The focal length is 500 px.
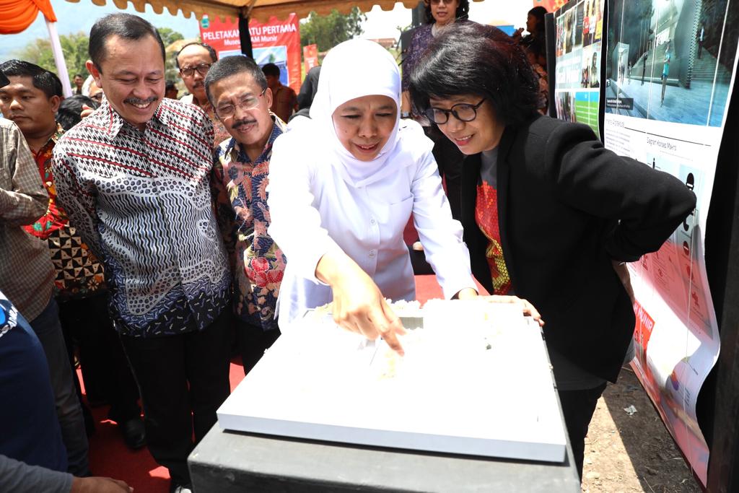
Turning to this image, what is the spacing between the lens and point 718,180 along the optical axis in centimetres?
126

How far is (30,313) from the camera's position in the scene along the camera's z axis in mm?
1741

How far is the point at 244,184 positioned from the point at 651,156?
136cm

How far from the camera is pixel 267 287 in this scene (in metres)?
1.74

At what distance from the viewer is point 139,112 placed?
155 centimetres

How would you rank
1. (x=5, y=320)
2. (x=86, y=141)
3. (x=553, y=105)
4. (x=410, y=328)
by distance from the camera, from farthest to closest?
(x=553, y=105)
(x=86, y=141)
(x=5, y=320)
(x=410, y=328)

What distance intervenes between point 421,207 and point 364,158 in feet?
0.75

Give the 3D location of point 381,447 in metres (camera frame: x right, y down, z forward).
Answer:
(0.02, 0.27, 0.66)

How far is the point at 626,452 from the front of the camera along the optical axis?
202cm

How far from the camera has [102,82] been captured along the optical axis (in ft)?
5.10

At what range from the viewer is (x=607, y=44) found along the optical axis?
2115 mm

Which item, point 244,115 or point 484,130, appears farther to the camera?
point 244,115

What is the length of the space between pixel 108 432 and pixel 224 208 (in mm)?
1371

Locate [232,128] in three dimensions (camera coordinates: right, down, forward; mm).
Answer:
(-490, -419, 1784)

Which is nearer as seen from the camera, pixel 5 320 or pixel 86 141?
pixel 5 320

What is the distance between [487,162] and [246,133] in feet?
2.86

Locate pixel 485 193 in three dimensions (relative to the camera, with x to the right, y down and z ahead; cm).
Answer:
(32, -15, 139)

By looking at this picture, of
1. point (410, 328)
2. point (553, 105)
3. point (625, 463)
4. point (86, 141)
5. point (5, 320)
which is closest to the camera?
point (410, 328)

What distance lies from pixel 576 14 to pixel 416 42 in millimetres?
1033

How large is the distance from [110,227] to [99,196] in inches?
3.8

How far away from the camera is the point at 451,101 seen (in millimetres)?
1194

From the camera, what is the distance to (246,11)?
4.99 metres

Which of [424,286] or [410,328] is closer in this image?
[410,328]
